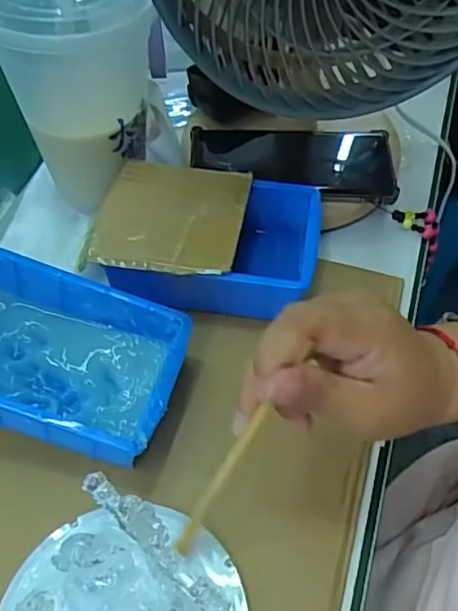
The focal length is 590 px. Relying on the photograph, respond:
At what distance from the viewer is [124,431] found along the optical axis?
367mm

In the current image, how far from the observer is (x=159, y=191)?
426 millimetres

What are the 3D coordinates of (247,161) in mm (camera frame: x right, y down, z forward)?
(21, -158, 652)

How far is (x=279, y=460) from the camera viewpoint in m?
0.354

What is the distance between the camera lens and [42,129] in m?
0.423

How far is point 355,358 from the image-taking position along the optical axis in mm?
259

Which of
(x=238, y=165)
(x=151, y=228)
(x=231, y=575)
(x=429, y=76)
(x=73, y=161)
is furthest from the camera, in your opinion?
(x=238, y=165)

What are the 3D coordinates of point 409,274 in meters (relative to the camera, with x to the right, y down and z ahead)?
(0.141, -0.024, 0.454)

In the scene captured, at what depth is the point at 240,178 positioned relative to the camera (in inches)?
17.09

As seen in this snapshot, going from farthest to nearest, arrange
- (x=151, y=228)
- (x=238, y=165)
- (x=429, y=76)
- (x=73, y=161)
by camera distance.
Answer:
(x=238, y=165) > (x=73, y=161) > (x=151, y=228) > (x=429, y=76)

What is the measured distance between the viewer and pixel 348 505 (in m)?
0.353

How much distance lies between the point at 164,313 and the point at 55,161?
174 millimetres

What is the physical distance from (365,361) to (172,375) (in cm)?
13.0

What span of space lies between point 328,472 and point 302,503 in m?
0.025

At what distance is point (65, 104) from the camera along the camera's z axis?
15.85 inches

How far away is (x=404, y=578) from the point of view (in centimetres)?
37.6

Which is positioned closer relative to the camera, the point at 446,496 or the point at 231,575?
the point at 231,575

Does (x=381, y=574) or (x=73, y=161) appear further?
(x=73, y=161)

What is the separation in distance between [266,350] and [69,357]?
18.3cm

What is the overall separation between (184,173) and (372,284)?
0.164 meters

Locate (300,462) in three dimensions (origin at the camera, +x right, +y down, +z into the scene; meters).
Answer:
(0.044, 0.096, 0.357)

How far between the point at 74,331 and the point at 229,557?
0.567 feet

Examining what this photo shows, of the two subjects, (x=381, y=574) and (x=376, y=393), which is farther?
(x=381, y=574)
